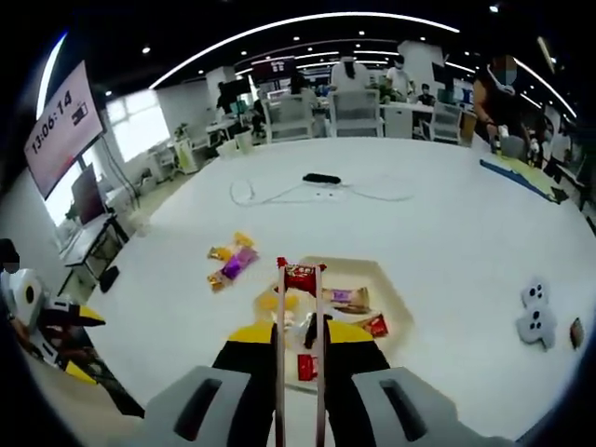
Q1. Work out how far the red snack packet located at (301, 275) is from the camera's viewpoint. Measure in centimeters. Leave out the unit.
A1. 14.8

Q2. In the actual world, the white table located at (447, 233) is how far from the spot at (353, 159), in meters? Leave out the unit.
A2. 0.443

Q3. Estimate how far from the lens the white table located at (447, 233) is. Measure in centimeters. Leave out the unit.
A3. 33.4

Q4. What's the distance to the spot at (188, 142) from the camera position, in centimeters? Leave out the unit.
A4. 293.9

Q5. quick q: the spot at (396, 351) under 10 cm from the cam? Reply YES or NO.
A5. NO

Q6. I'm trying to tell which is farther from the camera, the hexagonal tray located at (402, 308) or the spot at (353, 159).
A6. spot at (353, 159)

